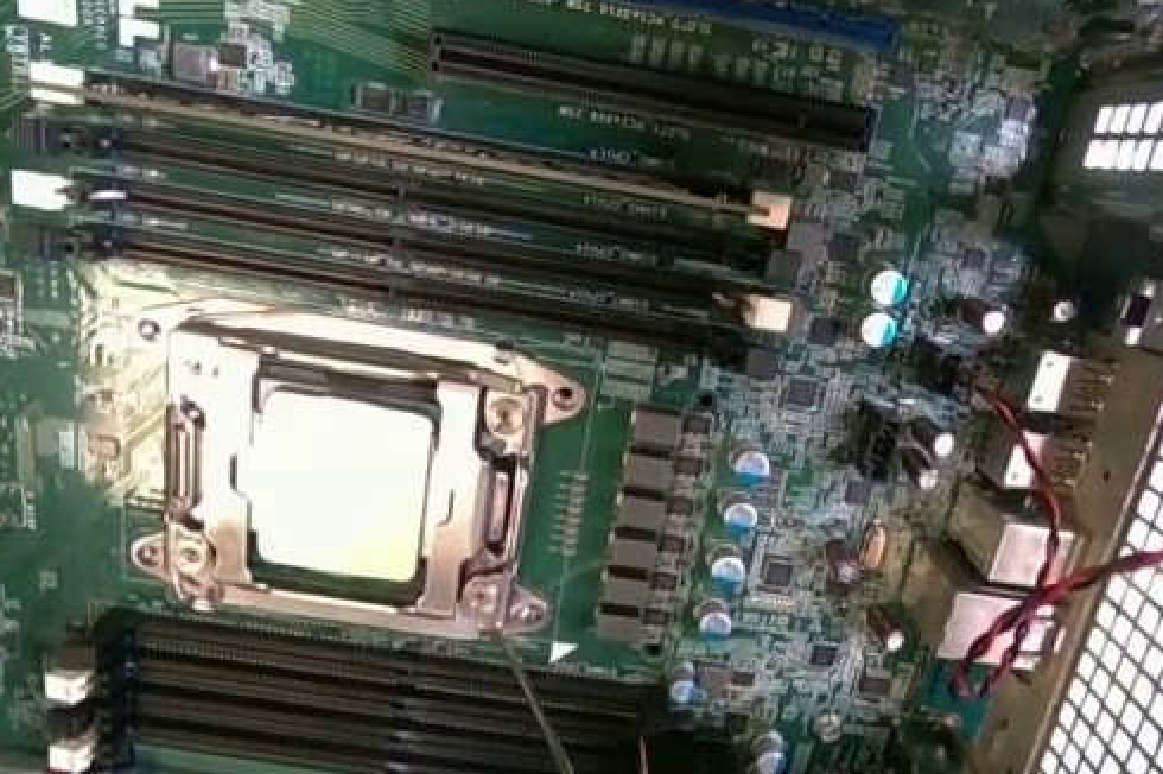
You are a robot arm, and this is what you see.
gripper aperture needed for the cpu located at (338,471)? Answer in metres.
0.042
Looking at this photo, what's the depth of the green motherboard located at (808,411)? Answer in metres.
0.217
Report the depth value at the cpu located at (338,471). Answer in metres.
0.213
